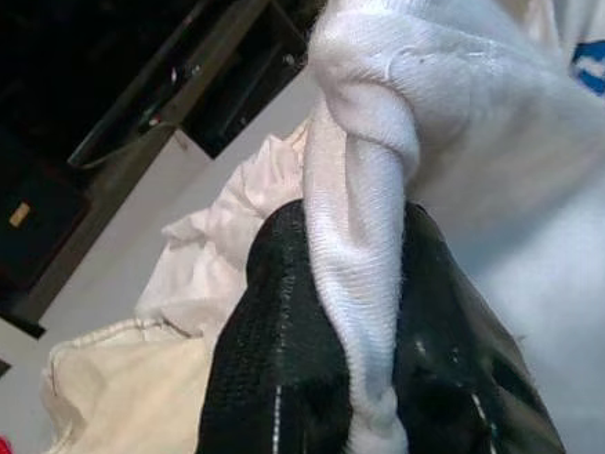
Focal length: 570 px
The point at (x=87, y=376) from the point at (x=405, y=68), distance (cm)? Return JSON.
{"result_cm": 41.8}
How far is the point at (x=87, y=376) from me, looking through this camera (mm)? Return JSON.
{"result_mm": 425}
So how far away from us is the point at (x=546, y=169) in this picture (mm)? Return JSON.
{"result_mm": 104}
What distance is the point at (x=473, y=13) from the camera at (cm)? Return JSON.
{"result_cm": 7.5}
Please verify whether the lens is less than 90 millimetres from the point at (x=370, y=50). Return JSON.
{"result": true}
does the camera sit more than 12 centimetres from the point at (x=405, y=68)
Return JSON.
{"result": false}
